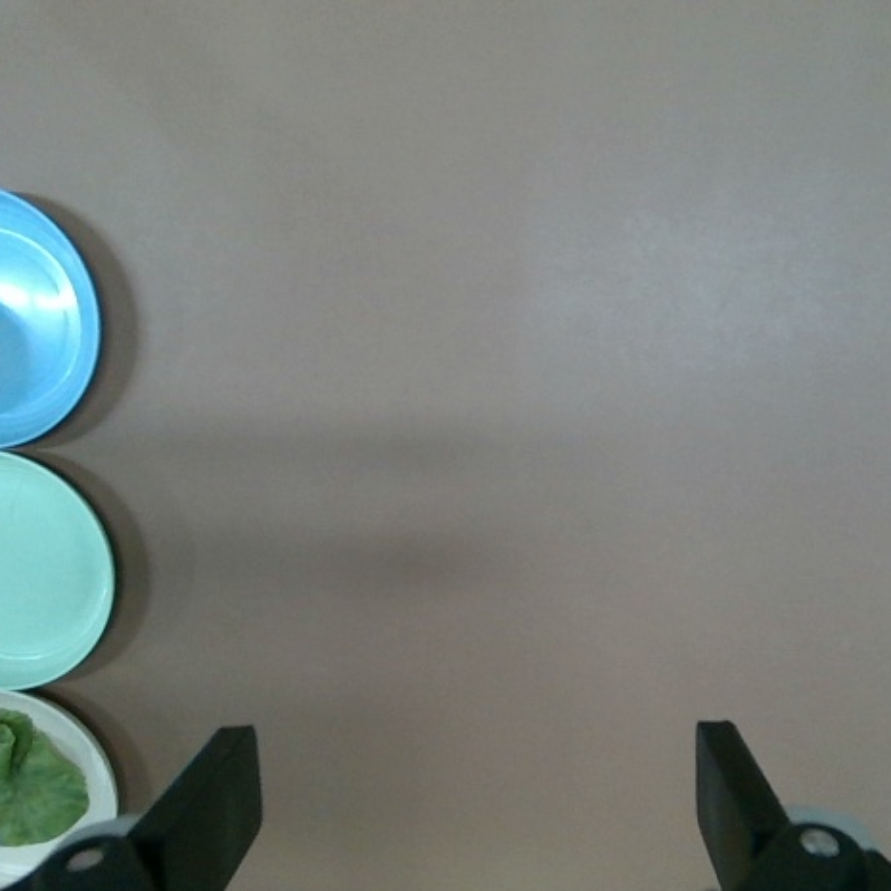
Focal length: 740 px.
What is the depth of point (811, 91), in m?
0.521
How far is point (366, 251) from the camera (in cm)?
55.5
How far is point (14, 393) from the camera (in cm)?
56.8
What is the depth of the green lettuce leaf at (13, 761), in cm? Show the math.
Actual size ≈ 11.4 cm
Edges: (12, 712), (15, 846)
Size in the image = √((15 - 12)² + (846 - 712)²) = 134 px
Distance = focal length · actual size / size in the image = 740 · 11.4 / 134 = 63.0 cm
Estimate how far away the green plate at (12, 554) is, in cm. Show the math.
Actual size ≈ 19.1 cm
Edges: (13, 455), (13, 688)
Size in the image = 688 - 455 = 233 px
Distance = focal length · actual size / size in the image = 740 · 19.1 / 233 = 60.7 cm
